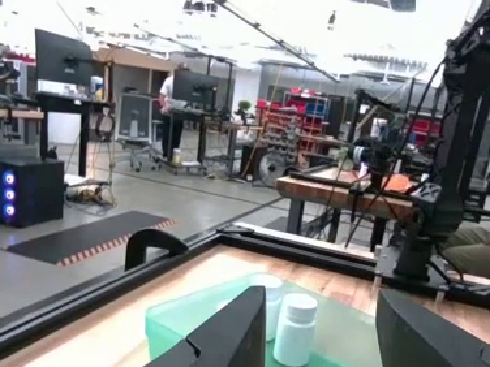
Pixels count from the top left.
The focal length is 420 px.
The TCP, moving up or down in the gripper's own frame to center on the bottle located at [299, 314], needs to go 6.9 inches down.
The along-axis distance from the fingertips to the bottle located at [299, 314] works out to 11.7 inches.
